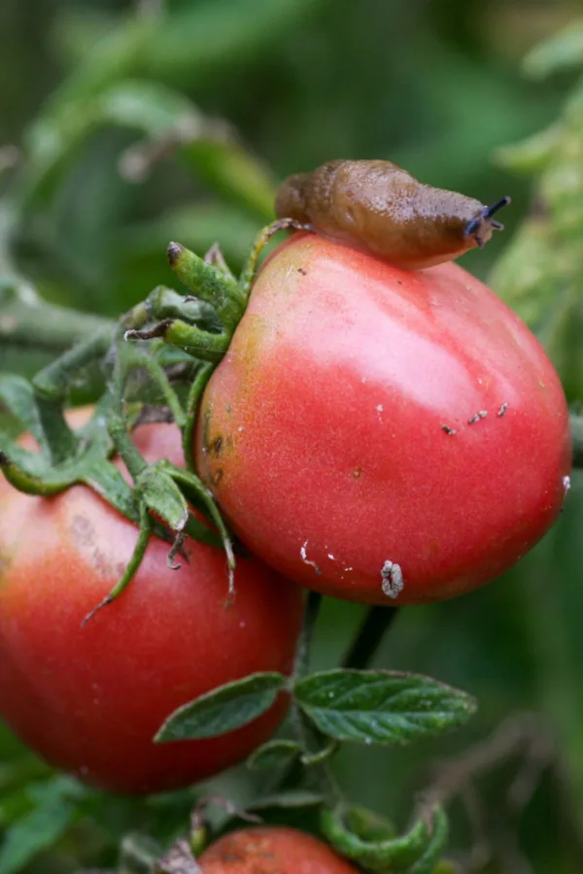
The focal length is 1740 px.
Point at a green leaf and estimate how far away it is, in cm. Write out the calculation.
Pixel: (382, 706)
Edges: (296, 700), (473, 712)
Apparent size = √((473 - 296)² + (712 - 700)²) = 177 px
Physical size ≈ 3.4 cm
Depth = focal length · physical size / apparent size = 1740 · 3.4 / 177 = 33.4 cm
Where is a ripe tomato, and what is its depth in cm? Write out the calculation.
Pixel: (383, 426)
Edges: (237, 327), (540, 534)
Apparent size = √((540 - 237)² + (534 - 327)²) = 367 px
Physical size ≈ 6.7 cm
Depth = focal length · physical size / apparent size = 1740 · 6.7 / 367 = 31.8 cm
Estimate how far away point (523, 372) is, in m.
0.32
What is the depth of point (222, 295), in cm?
32.6
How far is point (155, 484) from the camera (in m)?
0.33
